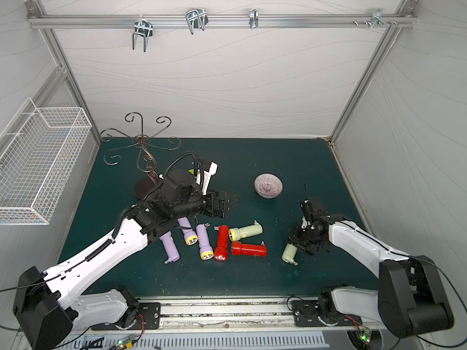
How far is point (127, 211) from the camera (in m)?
0.533
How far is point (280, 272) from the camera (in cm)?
83.8
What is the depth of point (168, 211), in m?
0.557
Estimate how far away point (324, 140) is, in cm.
126.2
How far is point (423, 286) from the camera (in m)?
0.458
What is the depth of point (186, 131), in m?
1.238
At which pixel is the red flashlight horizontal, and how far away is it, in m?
(246, 250), 0.850 m
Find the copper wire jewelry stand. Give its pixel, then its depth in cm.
(146, 189), 101.9 cm
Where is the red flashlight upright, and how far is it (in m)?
(221, 251), 0.857 m
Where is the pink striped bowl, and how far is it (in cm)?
(269, 185), 104.6 cm
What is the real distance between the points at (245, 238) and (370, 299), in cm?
42.5
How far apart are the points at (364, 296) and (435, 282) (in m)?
0.144
